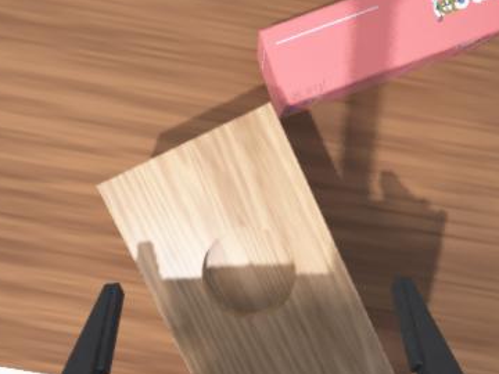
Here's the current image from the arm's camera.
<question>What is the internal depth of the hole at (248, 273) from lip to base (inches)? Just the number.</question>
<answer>0.3</answer>
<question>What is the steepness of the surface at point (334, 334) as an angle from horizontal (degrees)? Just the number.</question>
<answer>0</answer>
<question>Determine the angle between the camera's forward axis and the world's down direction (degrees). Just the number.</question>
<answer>1</answer>
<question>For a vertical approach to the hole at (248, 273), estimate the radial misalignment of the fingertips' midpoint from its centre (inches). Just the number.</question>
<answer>0.1</answer>
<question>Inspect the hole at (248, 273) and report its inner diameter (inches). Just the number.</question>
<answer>1.4</answer>
